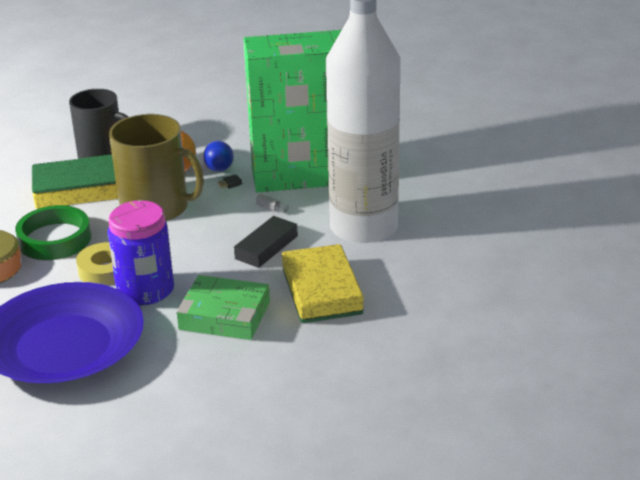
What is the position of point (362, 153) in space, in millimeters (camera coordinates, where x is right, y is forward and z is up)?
(51, 1440, 104)

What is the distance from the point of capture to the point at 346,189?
1.475 m

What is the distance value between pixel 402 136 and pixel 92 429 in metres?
0.708

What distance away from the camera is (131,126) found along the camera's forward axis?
5.158 feet

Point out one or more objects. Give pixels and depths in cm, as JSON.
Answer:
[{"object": "block", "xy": [265, 241], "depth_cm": 148.4}, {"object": "sponge", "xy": [322, 283], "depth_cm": 139.5}]

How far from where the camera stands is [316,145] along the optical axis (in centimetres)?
159.0

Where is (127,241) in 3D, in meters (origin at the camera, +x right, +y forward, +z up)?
(-0.218, 1.359, -0.002)

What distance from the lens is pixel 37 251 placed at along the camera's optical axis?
148.9 centimetres

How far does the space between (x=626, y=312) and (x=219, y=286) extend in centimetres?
47.1

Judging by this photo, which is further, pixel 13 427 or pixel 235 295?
pixel 235 295

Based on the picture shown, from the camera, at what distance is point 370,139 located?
1.429 meters

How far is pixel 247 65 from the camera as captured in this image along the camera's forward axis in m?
1.525

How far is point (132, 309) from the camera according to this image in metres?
1.370

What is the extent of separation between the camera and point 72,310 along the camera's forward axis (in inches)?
54.93

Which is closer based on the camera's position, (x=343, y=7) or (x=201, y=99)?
(x=201, y=99)

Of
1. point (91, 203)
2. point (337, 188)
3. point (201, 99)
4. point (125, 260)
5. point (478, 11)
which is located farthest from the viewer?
point (478, 11)

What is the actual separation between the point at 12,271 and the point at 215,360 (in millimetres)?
307

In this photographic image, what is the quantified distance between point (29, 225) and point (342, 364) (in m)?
0.485
